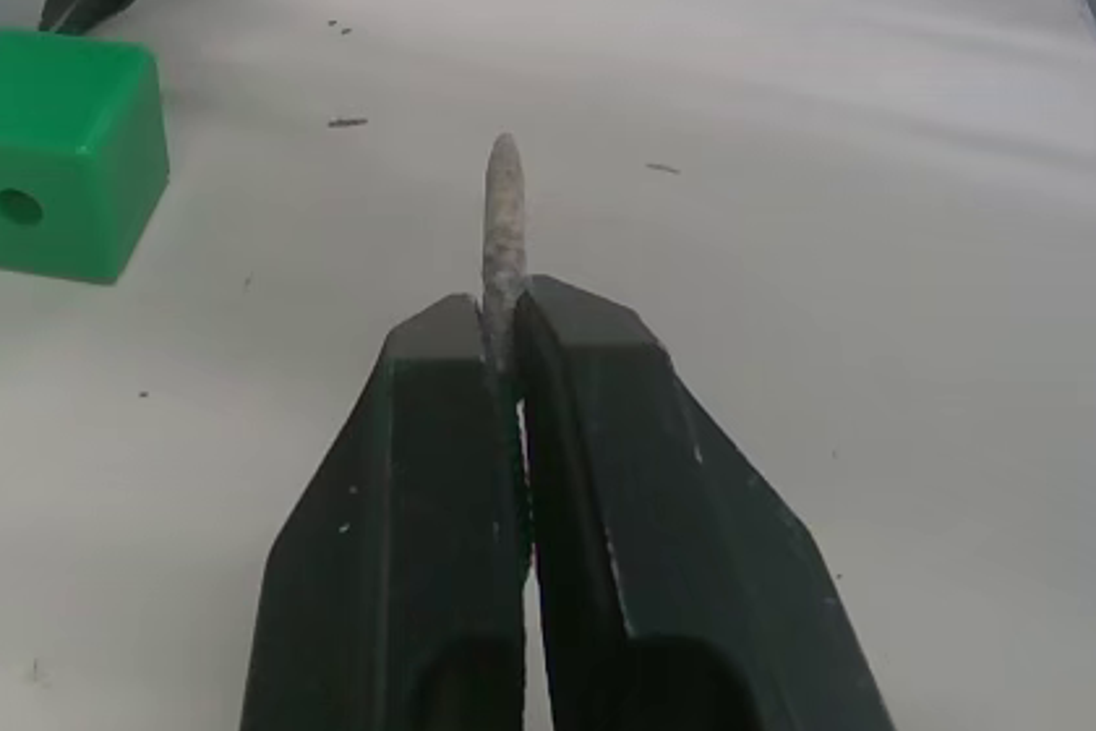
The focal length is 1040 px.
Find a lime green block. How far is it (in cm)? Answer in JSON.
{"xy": [40, 144], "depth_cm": 15.3}
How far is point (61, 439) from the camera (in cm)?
14.8
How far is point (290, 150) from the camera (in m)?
0.201
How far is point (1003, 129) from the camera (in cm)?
22.0
